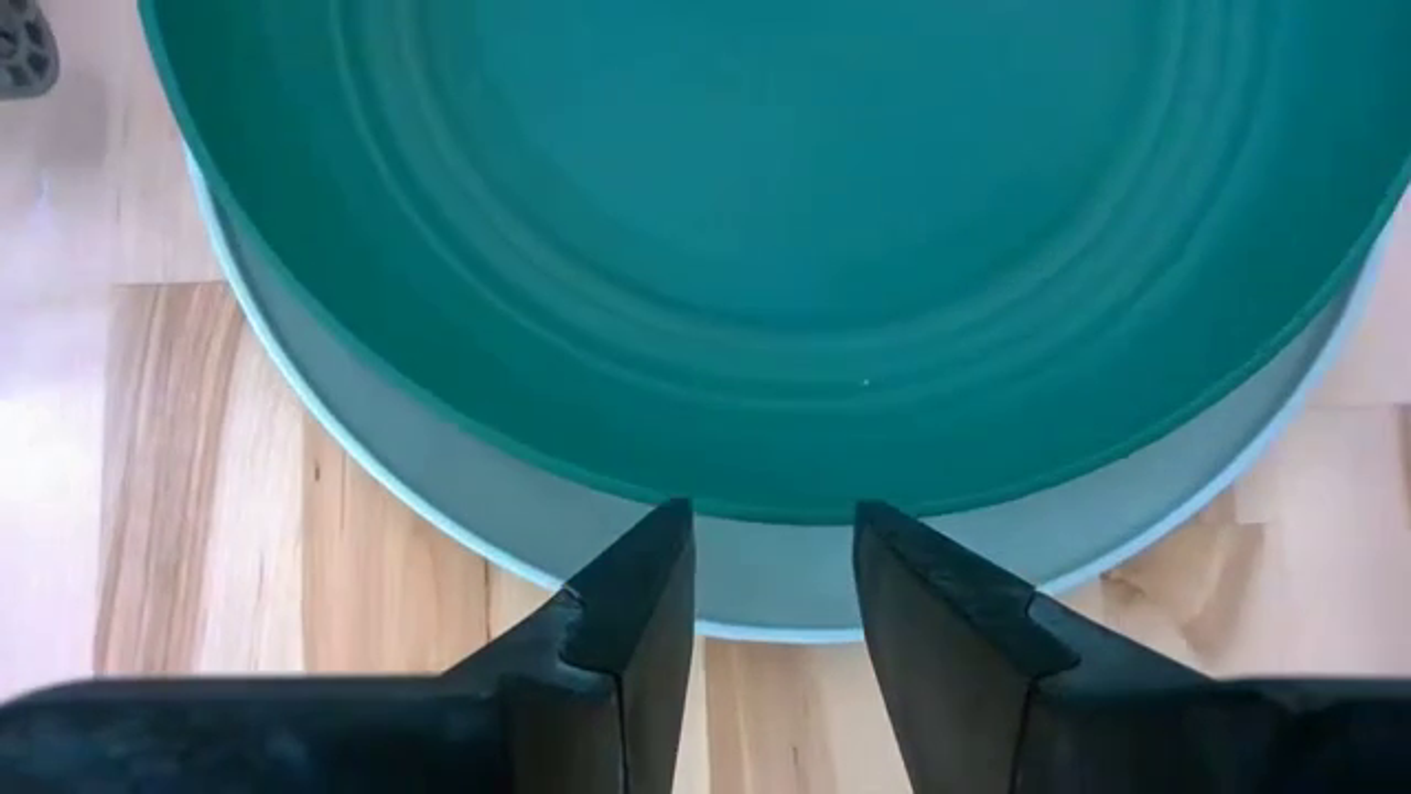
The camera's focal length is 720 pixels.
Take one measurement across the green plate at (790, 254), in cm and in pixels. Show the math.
True size ≈ 21.0 cm
Edge pixels: (272, 261), (1361, 261)
Apparent size = 1361 - 272 = 1089 px
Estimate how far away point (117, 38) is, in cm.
16.6
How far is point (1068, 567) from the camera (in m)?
0.151
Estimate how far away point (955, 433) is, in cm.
14.7
